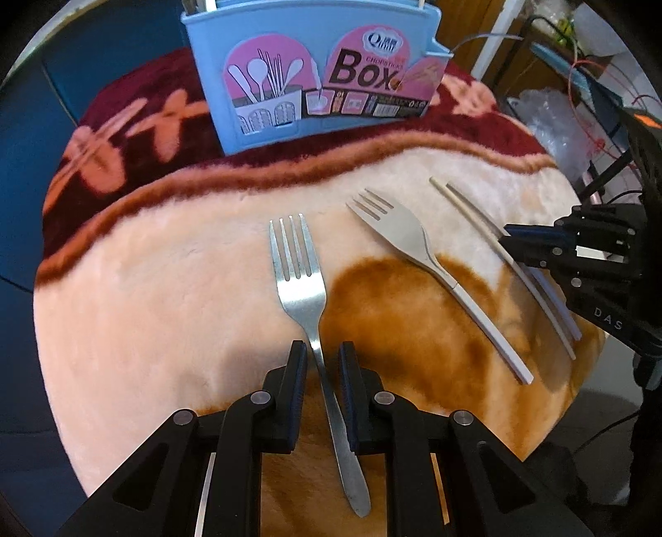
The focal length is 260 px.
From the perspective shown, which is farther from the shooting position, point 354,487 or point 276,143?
point 276,143

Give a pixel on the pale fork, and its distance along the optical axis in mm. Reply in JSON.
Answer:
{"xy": [397, 236], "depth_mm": 136}

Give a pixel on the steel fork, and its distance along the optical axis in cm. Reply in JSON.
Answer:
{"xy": [300, 285], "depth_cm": 13.1}

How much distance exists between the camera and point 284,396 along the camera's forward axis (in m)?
0.081

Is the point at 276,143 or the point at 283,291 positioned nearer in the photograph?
the point at 283,291

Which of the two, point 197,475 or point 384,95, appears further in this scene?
point 384,95

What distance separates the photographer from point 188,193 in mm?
141

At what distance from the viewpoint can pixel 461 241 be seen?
5.85 inches

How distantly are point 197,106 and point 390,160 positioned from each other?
178 millimetres

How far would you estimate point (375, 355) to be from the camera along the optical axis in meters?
0.125

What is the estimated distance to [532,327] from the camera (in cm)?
13.5

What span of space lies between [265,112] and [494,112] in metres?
0.291

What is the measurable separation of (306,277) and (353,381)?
0.062 meters

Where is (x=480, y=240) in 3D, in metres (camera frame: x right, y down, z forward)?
(0.106, -0.029, 0.151)

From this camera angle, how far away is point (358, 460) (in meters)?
0.108

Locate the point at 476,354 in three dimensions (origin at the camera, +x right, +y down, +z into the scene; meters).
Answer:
(0.089, 0.042, 0.127)

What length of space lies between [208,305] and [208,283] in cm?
1.2

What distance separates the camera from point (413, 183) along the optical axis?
15.7 cm

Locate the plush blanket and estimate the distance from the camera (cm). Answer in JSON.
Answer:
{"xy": [174, 289], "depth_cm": 12.4}

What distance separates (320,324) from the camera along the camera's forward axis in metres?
0.128
